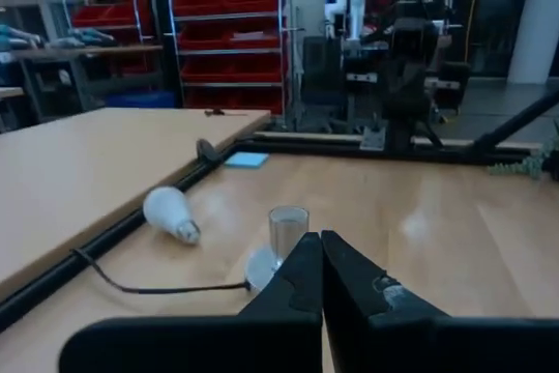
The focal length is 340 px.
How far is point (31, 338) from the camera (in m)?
0.292
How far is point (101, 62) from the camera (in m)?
3.434
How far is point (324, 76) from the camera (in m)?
3.321
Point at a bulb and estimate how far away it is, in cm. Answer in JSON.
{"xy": [167, 211], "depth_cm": 42.5}
